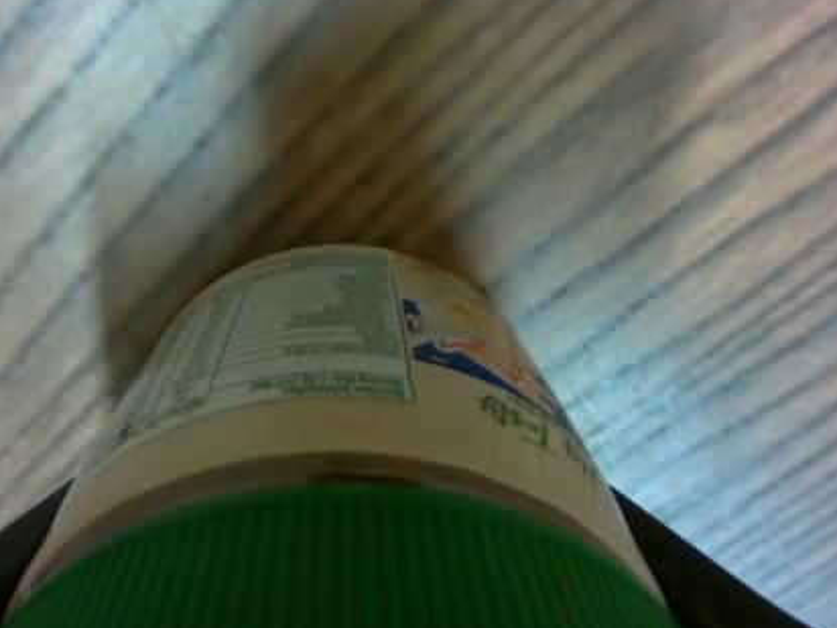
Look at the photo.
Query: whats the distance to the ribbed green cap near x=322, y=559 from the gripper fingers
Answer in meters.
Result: I estimate 0.045 meters.
